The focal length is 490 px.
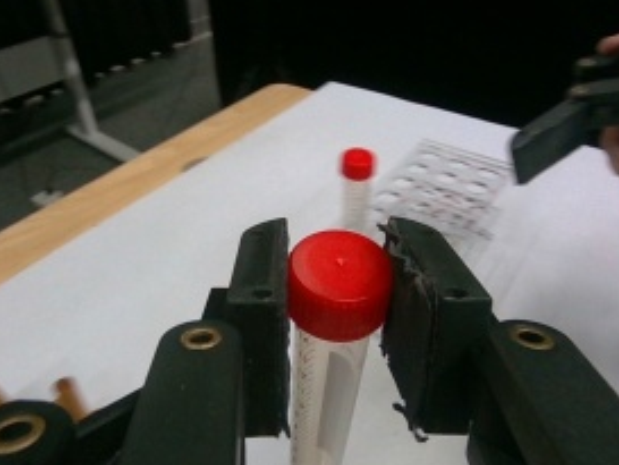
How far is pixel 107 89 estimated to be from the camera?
2.27 meters

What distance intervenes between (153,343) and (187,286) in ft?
0.19

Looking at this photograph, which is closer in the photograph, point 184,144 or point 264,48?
point 184,144

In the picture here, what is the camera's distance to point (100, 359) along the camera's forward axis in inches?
13.09

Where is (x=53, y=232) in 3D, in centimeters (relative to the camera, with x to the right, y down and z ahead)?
(-25.2, 0.0, 47.3)

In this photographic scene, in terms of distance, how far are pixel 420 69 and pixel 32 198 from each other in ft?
4.08

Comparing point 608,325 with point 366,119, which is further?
point 366,119

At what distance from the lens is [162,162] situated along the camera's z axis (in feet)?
1.89

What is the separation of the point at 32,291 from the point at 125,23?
227.6 centimetres

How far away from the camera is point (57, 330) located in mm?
354

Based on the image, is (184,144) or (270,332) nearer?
(270,332)

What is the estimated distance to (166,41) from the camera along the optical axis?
2542 millimetres

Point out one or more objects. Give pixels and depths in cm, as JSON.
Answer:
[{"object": "red-capped tube", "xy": [332, 348], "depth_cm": 9.6}]

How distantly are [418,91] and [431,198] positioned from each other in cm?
89.3

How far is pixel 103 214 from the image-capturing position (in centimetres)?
49.7

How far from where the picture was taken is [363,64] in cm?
127.2

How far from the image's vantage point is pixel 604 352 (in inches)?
13.33

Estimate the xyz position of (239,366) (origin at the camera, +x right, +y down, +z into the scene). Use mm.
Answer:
(-9, 18, 65)
